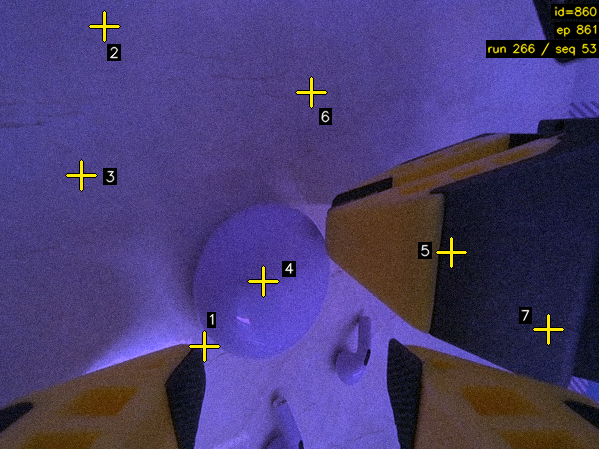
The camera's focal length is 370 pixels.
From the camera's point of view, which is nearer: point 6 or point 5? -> point 5
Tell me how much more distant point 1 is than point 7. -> 36 millimetres
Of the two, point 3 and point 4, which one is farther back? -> point 4
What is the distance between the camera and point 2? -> 84 millimetres
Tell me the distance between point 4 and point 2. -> 76 millimetres
